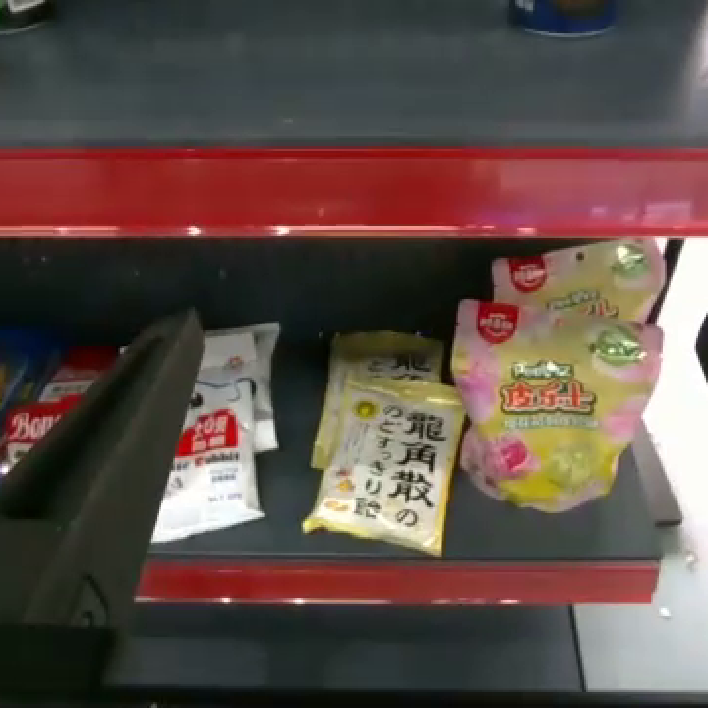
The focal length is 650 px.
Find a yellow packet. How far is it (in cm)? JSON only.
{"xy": [384, 494], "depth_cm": 62.3}
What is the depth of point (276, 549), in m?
0.606
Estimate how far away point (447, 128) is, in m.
0.302
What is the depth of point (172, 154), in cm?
29.8
